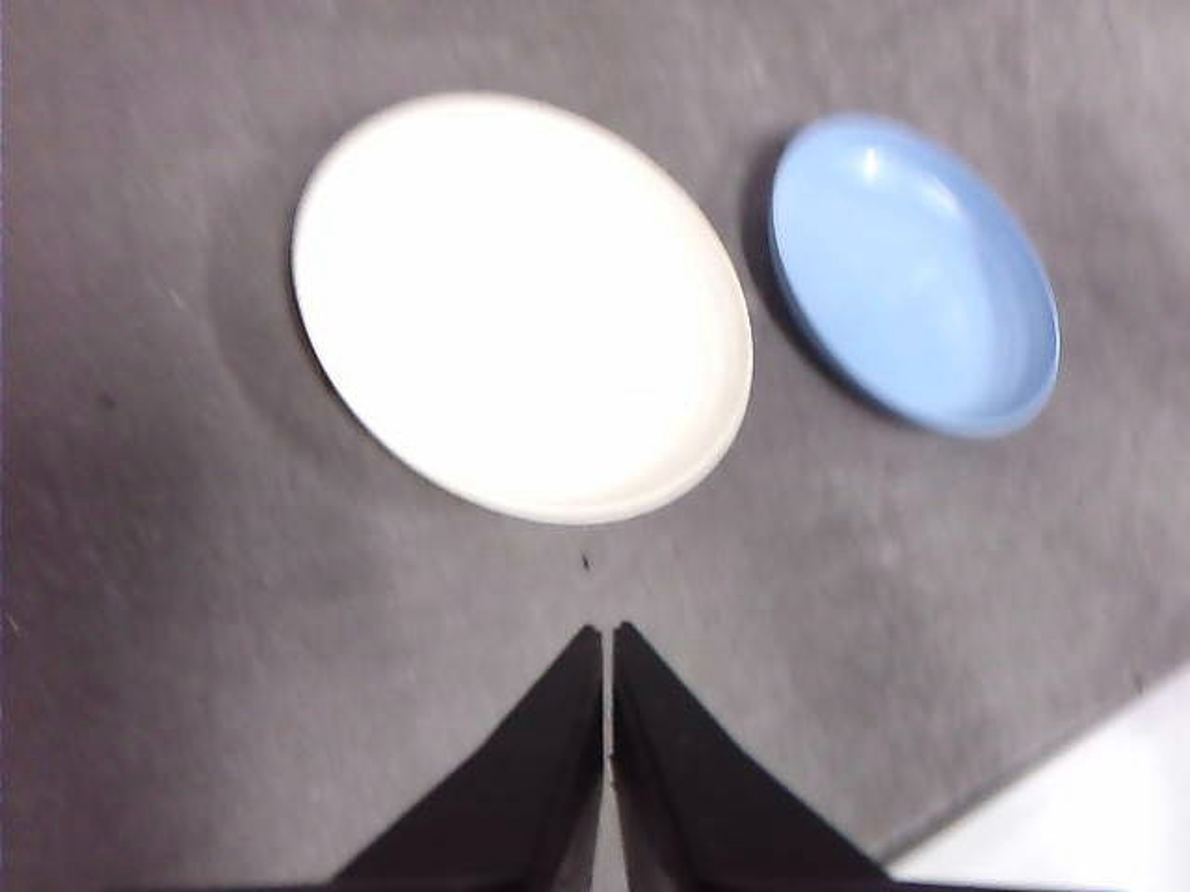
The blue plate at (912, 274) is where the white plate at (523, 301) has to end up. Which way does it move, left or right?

right

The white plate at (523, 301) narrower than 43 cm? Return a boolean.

true

